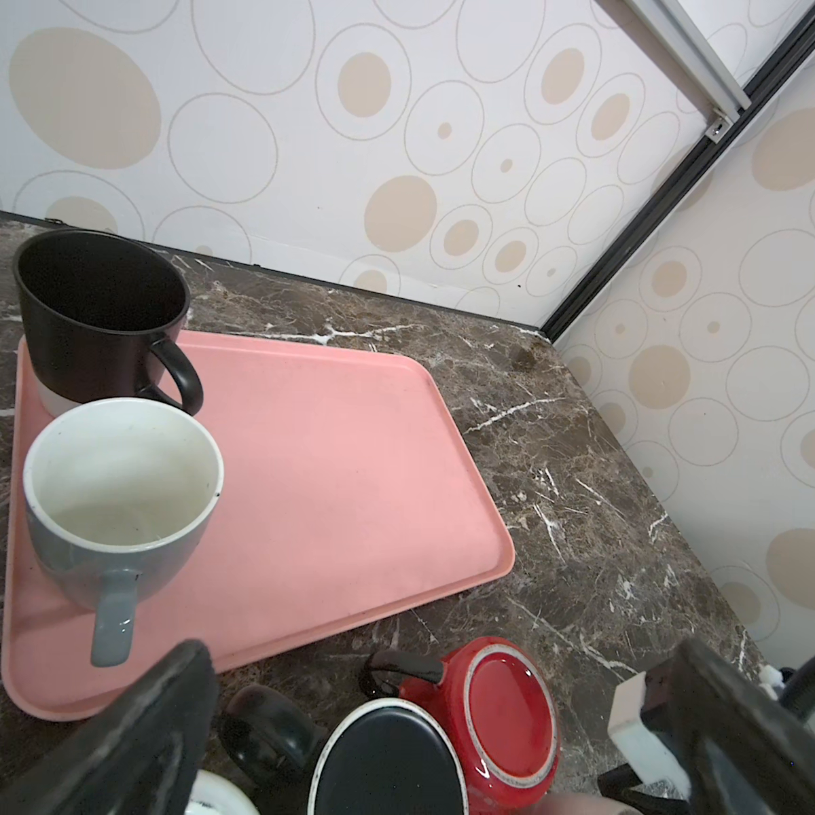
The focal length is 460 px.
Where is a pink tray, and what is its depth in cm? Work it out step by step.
Location: (356, 524)
Edge pixels: (238, 337), (261, 658)
Apparent span = √((261 - 238)² + (658 - 337)²) = 322 px
Actual span ≈ 26.9 cm
Depth = focal length · actual span / apparent span = 460 · 26.9 / 322 = 38.4 cm
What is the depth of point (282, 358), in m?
0.462
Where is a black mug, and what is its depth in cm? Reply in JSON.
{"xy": [102, 295], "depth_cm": 31.7}
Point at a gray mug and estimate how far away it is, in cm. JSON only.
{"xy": [124, 462], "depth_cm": 26.1}
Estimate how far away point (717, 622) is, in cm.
59.7
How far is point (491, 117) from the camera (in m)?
0.562
